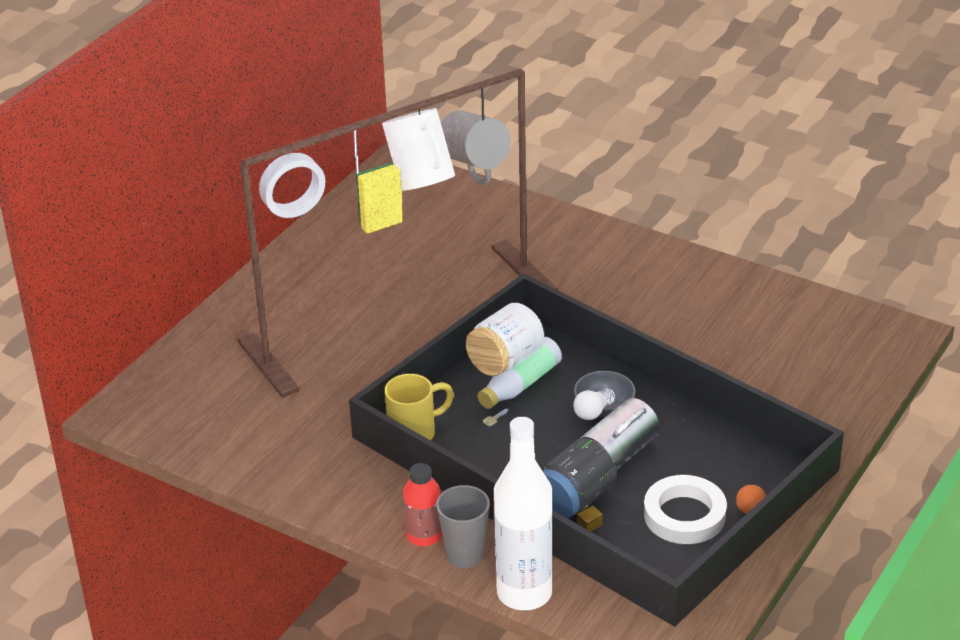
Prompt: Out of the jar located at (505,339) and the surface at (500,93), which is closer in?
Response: the jar located at (505,339)

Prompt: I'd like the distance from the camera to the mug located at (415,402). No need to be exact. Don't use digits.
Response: ten feet

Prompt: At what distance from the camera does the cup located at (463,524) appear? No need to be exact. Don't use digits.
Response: nine feet

